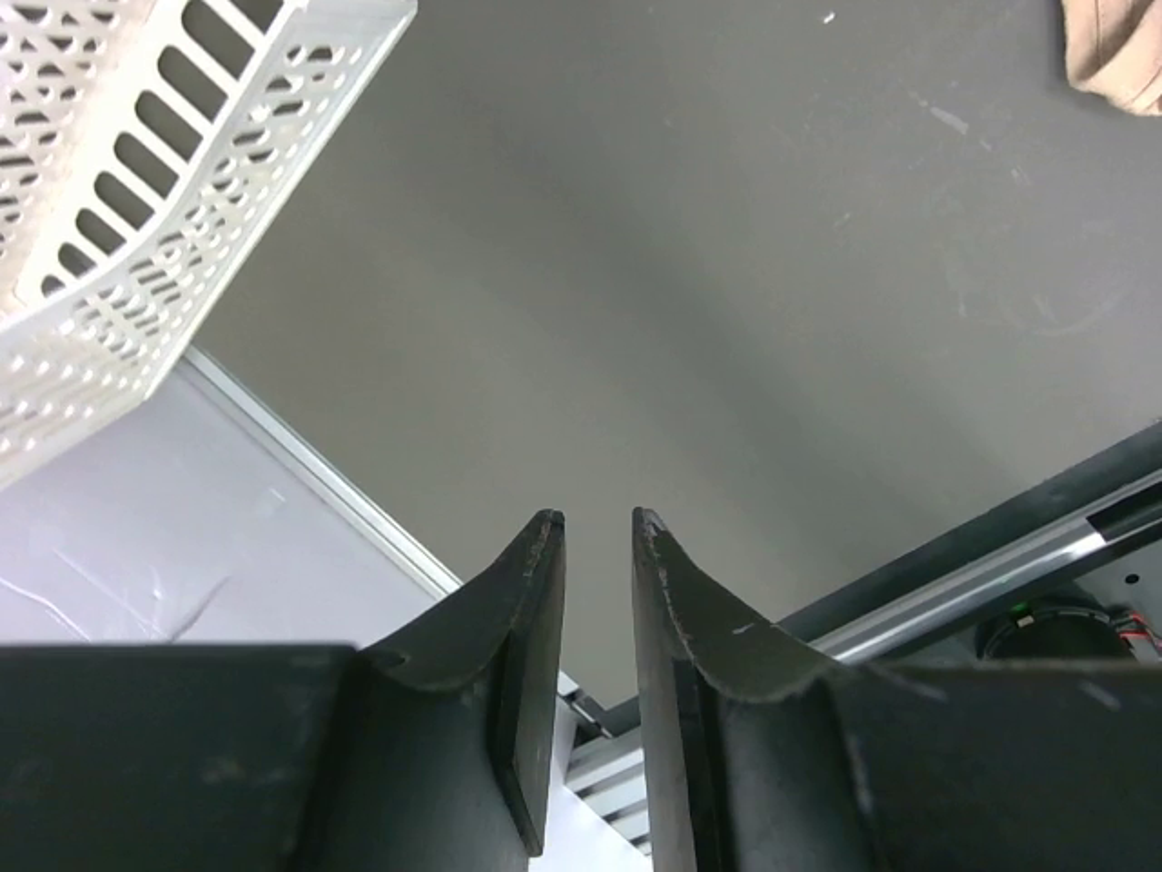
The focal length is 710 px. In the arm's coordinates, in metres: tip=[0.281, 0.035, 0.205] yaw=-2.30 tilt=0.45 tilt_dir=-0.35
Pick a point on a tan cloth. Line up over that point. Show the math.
Tan cloth: at (1112, 35)
Going straight down, the gripper lands at: (673, 295)
Error right in the image ≈ 0.149 m
Error up in the image ≈ 0.099 m
Image right, in the arm's axes = (cos(yaw), sin(yaw)) = (cos(-2.30), sin(-2.30)) = (-0.666, -0.746)
Image up, in the arm's axes = (-sin(yaw), cos(yaw)) = (0.746, -0.666)
Move = error right × image right + error up × image up = 0.149 × (-0.666, -0.746) + 0.099 × (0.746, -0.666) = (-0.025, -0.177) m
New position = tip + move = (0.281, 0.035) + (-0.025, -0.177) = (0.256, -0.142) m
Distance to move = √((-0.025)² + (-0.177)²) = 0.179 m
Lined up already (within 0.02 m)? 0.179 ≥ 0.02, so no
